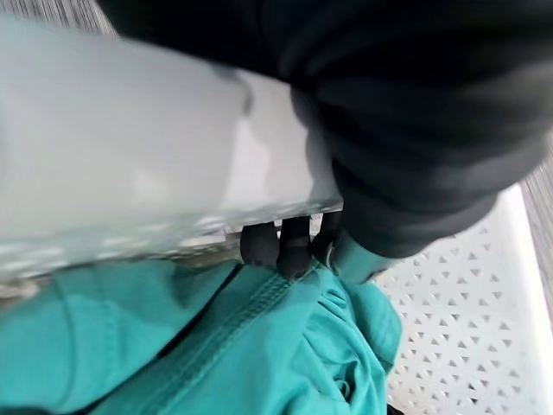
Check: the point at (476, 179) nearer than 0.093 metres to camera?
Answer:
yep
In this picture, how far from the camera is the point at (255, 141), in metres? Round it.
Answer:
about 0.06 metres
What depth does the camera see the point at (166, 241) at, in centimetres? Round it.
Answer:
about 9 centimetres
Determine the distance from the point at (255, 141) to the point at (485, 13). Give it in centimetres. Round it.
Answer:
about 4 centimetres
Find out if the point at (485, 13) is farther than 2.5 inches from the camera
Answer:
nope
